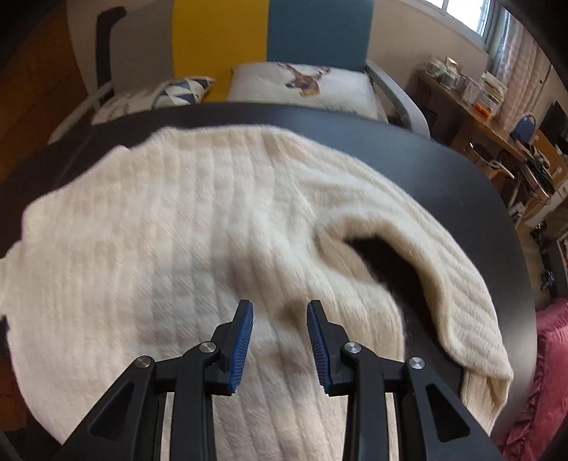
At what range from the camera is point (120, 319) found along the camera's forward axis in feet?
0.371

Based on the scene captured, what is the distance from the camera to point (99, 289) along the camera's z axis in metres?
0.116

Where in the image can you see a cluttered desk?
(497, 117)

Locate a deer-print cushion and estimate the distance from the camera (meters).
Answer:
(305, 84), 0.504 meters

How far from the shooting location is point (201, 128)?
0.258 metres

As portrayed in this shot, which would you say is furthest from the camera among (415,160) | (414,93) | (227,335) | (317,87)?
(414,93)

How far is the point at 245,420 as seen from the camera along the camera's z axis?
0.322 feet

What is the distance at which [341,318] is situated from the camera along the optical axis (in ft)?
0.390

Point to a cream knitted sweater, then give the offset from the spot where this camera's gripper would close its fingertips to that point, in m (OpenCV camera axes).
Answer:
(199, 231), offset (-0.062, -0.049, 0.021)

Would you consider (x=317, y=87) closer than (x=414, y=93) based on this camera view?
Yes

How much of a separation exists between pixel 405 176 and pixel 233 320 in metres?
0.256

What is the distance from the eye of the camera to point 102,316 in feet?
0.359

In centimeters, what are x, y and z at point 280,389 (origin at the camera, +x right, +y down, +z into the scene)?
(-0.2, 8.3, 10.9)

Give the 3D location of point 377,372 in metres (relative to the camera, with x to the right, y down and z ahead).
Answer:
(0.032, 0.043, 0.061)

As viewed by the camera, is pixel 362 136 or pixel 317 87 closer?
pixel 362 136

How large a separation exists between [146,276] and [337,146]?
25.0 centimetres

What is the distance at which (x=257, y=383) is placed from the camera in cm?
11.0

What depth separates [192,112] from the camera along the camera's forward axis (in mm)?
282

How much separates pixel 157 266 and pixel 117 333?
0.190 ft

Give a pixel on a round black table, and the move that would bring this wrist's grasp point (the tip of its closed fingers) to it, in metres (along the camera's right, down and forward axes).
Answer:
(443, 166), offset (0.253, -0.166, 0.130)

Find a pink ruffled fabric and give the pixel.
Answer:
(547, 372)

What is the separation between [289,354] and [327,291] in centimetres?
4.4

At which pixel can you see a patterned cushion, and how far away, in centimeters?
[181, 92], 52.7 centimeters
